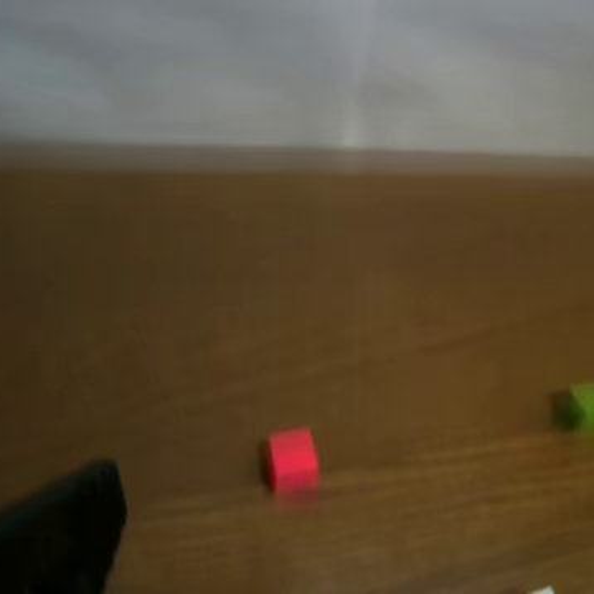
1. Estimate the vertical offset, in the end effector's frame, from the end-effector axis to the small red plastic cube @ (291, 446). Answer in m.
Down: 0.154 m
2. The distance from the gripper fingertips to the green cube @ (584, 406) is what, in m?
About 0.352 m
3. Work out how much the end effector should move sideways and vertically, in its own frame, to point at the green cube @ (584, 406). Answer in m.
Right: 0.144 m, down: 0.181 m
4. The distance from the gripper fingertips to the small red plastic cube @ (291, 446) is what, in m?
About 0.244 m
